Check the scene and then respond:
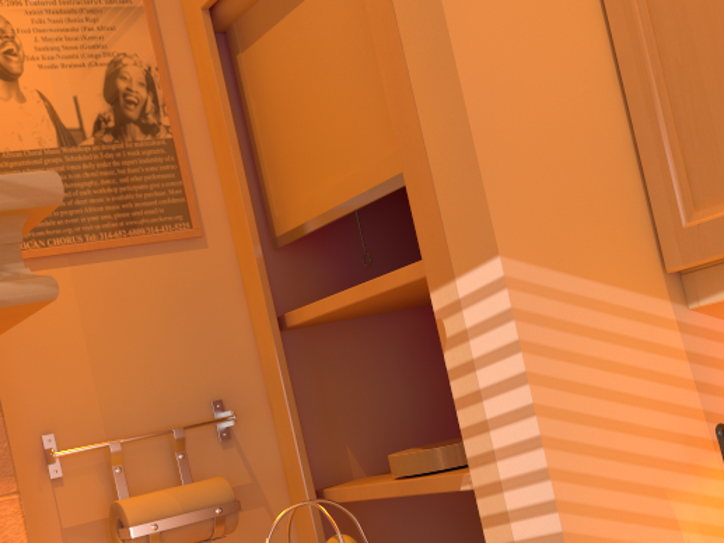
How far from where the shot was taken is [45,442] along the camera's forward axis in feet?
6.31

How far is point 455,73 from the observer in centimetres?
160

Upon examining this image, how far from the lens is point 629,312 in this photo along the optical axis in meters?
1.67

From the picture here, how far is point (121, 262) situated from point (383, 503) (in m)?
0.64

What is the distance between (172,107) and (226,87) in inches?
4.7

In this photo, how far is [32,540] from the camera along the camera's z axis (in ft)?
6.18

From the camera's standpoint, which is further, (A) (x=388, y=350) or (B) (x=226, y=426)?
(A) (x=388, y=350)

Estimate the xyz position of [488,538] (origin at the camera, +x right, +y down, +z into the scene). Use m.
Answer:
(0.17, 0.36, 1.66)

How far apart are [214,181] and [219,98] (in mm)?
142

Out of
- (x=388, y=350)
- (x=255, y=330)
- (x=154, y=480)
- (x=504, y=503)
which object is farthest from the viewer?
(x=388, y=350)

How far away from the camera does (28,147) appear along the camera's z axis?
202 cm

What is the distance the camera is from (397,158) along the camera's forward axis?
1.85 metres

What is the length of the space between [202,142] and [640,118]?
2.65ft

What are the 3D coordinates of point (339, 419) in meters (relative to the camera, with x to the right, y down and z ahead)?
(-0.04, 0.26, 2.21)

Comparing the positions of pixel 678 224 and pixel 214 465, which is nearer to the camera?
pixel 678 224

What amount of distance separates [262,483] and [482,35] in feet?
2.89

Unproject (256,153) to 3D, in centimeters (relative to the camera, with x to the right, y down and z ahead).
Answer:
(-18, -21, 220)

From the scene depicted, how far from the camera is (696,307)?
171 centimetres

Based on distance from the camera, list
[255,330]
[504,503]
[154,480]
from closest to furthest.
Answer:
1. [504,503]
2. [154,480]
3. [255,330]

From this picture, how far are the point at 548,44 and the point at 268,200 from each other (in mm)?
671

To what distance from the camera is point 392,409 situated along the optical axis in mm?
2272

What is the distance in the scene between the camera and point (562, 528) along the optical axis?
1.54m

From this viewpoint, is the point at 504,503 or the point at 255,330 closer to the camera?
the point at 504,503
